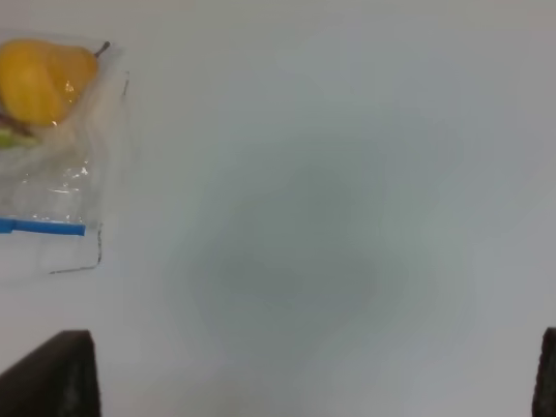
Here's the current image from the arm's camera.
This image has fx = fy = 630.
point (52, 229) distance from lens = 45.9 cm
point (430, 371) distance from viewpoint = 39.7 cm
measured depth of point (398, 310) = 42.6 cm
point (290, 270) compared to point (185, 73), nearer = point (290, 270)
